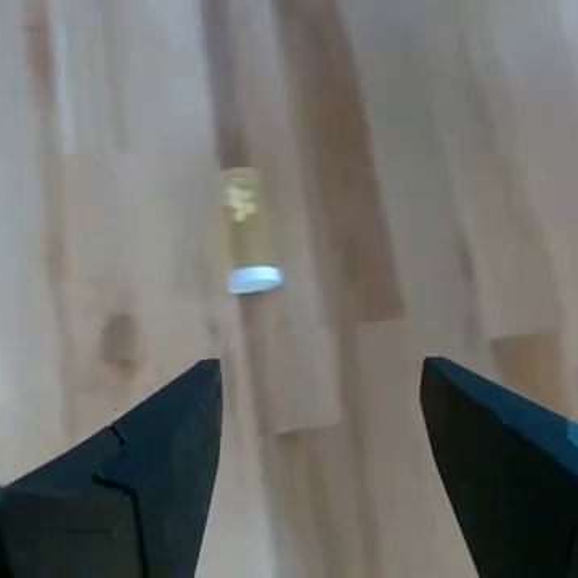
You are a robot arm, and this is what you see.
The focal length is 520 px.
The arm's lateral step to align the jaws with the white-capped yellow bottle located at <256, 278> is 2.4 centimetres left.
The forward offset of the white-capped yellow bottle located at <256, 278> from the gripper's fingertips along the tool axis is 15.1 centimetres.
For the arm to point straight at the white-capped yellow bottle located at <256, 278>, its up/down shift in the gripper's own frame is 3.1 centimetres down.
